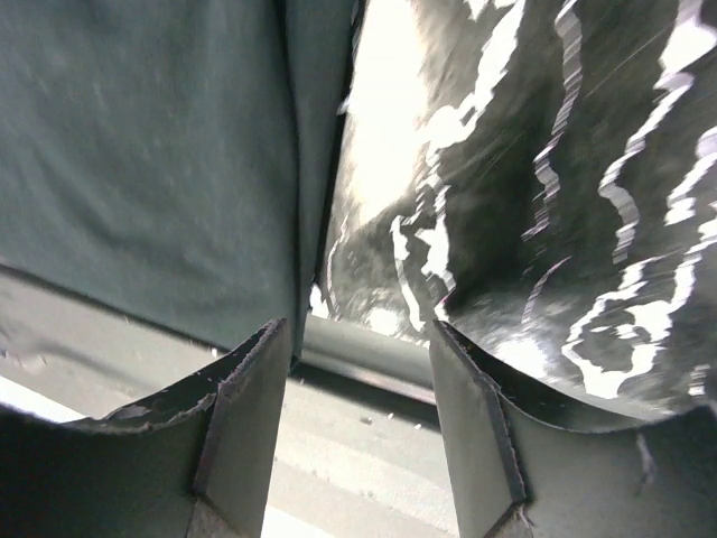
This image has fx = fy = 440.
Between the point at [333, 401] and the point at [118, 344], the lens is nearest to the point at [333, 401].
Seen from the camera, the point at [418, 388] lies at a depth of 176 mm.
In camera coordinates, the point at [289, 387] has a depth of 209 mm.
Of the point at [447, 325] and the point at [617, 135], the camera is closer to the point at [617, 135].
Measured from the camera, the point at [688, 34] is 93 mm away.
